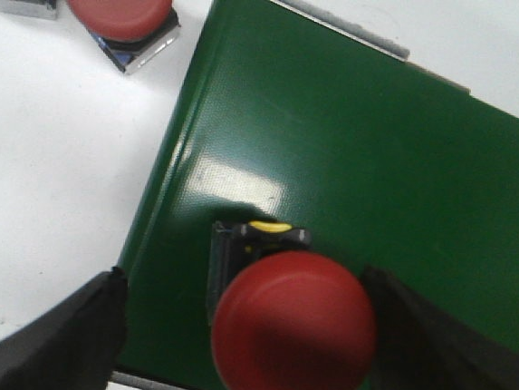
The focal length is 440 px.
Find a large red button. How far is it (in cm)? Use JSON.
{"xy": [293, 337], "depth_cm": 10.4}
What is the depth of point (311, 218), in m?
0.178
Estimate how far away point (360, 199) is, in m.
0.181
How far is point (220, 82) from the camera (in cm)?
16.8
